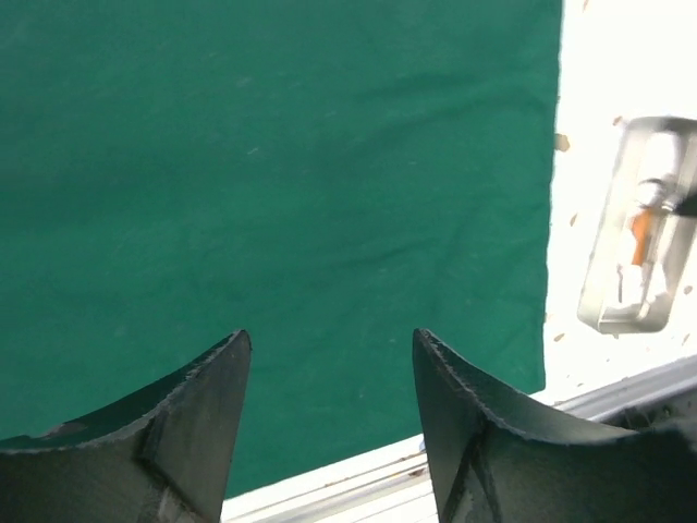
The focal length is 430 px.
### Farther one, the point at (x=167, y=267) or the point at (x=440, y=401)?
The point at (x=167, y=267)

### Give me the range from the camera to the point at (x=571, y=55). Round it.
34 centimetres

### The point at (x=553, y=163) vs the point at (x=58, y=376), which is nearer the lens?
The point at (x=58, y=376)

